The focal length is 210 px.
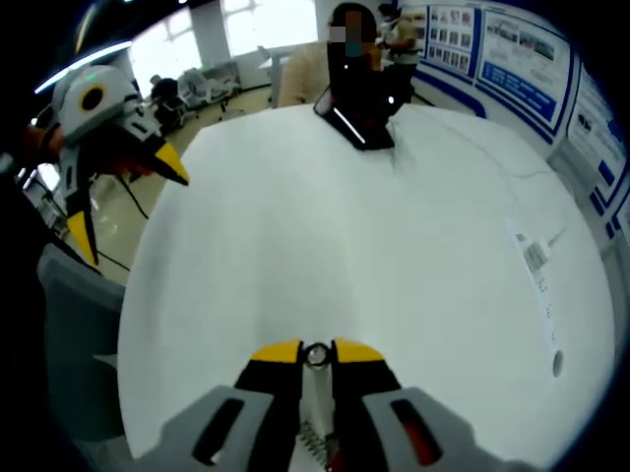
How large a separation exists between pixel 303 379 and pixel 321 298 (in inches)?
2.97

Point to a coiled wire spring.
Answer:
(311, 432)

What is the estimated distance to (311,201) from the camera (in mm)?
251

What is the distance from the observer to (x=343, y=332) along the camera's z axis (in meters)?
0.166

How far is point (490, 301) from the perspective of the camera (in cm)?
16.2

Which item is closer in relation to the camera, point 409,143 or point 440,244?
point 440,244

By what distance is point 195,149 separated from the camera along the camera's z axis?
373 millimetres

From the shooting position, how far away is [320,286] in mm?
191

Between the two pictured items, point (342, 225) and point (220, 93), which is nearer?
point (342, 225)

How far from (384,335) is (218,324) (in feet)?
0.510

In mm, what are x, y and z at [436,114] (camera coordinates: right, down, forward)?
(331, -363, 425)

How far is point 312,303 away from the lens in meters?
0.182

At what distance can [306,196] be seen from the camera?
0.843ft

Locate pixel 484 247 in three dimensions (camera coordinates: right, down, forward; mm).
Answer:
(210, 4, 199)

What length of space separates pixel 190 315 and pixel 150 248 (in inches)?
5.56

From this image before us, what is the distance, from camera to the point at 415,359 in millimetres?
146

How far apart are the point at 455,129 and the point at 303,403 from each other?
1.987 ft

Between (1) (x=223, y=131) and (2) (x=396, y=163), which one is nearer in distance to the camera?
(2) (x=396, y=163)
